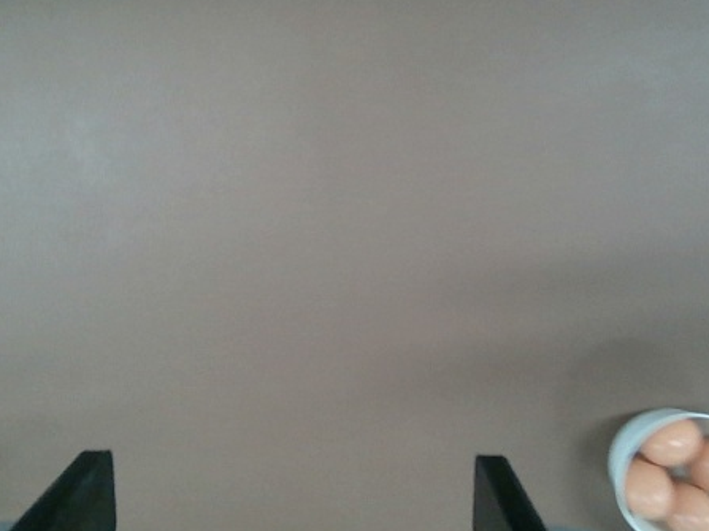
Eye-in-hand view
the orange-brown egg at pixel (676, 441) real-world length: 5.0cm
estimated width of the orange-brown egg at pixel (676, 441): 3.4cm
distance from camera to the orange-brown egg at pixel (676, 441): 49.9cm
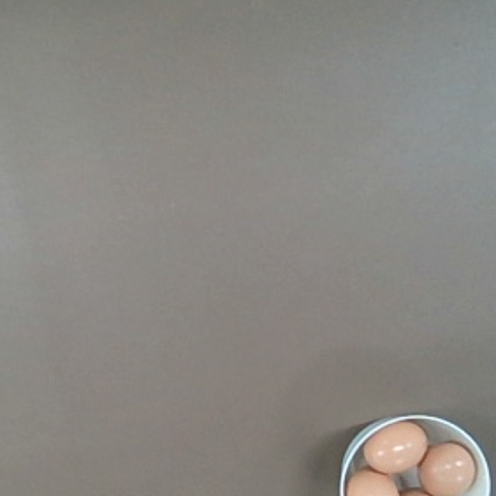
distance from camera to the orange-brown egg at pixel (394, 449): 53.6cm
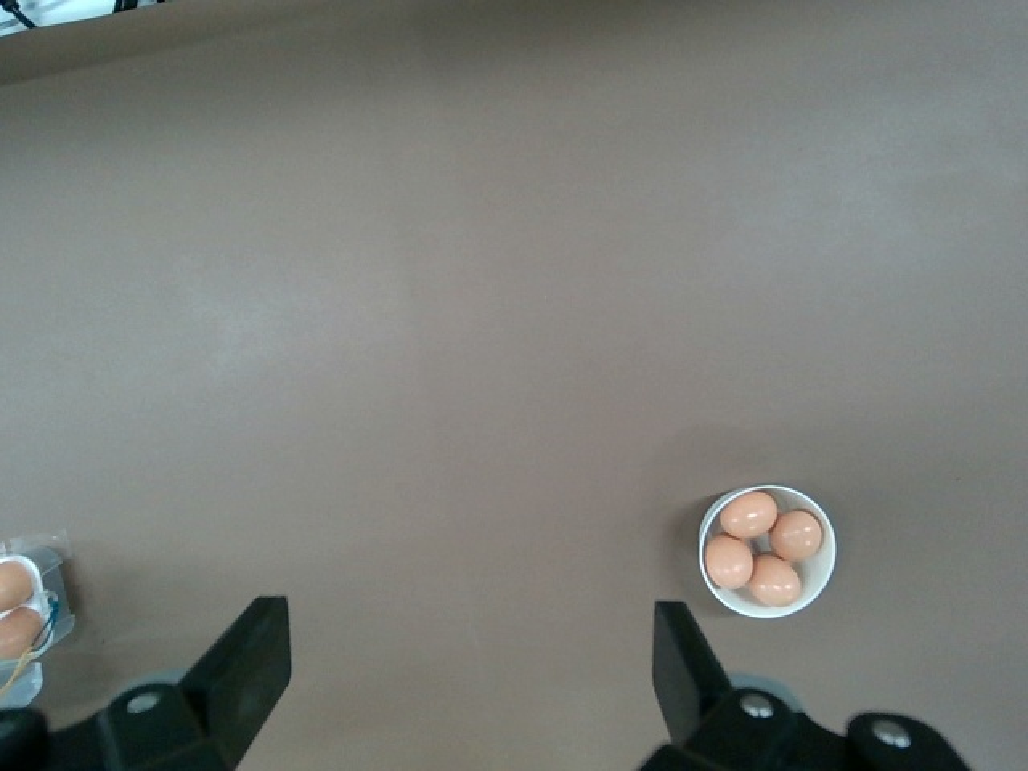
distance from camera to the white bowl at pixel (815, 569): 55.0cm
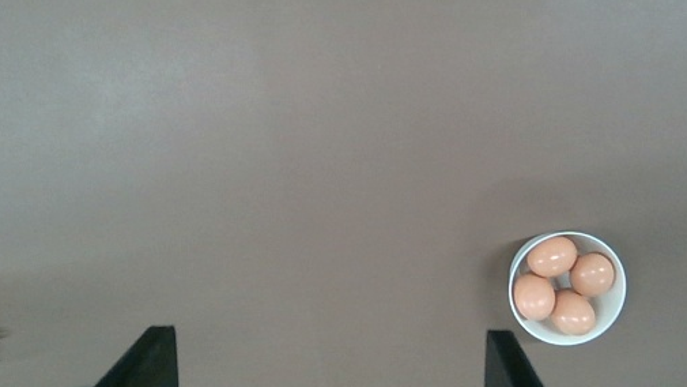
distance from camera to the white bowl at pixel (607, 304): 54.3cm
